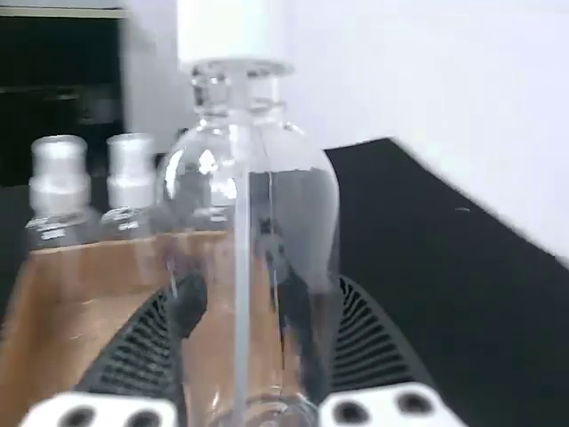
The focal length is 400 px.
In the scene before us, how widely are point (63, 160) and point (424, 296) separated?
1.022 feet

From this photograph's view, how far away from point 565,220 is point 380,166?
214mm

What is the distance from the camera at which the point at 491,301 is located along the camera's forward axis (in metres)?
0.370

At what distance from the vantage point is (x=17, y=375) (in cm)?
21.9

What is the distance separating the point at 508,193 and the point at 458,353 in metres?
0.249

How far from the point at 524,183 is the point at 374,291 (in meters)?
0.240

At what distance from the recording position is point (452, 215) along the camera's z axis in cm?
47.1

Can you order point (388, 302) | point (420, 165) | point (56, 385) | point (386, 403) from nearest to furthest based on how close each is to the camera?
point (386, 403)
point (56, 385)
point (388, 302)
point (420, 165)

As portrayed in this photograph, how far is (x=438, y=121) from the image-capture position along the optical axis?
534mm

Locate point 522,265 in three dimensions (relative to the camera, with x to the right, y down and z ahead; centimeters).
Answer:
(24.9, 5.7, 41.7)

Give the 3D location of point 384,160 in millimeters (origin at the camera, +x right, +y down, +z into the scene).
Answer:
(143, -67, 553)

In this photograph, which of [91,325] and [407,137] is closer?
[91,325]

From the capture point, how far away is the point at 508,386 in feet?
0.956

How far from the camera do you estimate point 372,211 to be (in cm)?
46.3

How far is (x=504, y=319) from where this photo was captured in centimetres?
35.2

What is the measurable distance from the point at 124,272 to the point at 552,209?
0.440m

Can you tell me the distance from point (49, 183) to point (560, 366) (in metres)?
0.403

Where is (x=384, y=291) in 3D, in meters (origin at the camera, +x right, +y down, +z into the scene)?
(0.095, 0.074, 0.365)

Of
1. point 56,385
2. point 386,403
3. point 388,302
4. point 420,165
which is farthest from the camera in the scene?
point 420,165

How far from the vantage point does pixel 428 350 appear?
12.25 inches

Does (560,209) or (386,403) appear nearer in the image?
(386,403)

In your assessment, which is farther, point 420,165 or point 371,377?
point 420,165

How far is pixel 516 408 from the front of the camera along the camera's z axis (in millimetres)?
277
